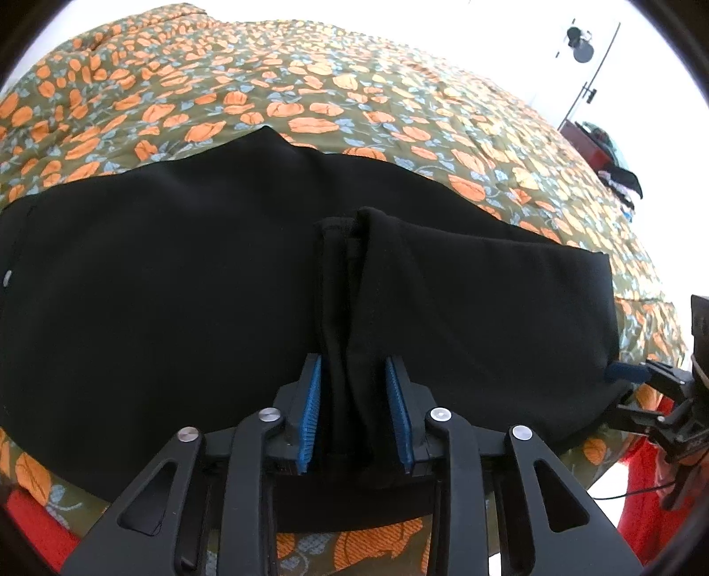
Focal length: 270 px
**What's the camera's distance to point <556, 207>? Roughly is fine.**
~12 inches

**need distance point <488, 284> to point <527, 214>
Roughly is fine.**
~7 inches

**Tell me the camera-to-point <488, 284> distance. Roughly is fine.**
~6 inches

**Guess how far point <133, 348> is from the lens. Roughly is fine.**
~4 inches

